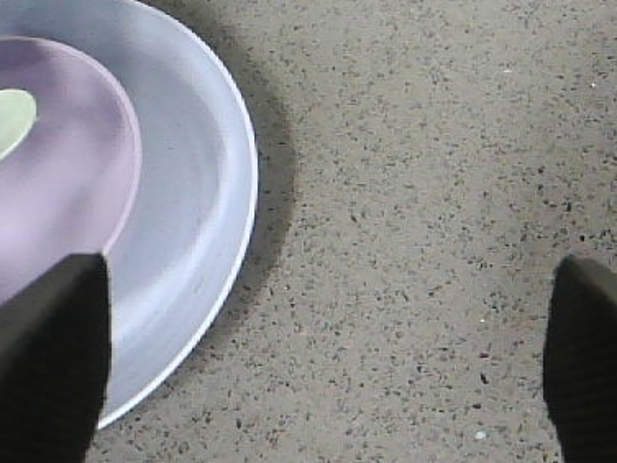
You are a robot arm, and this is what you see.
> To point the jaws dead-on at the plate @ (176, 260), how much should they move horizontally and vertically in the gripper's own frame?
67 mm left; 117 mm down.
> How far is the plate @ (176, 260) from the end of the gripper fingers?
247 mm.
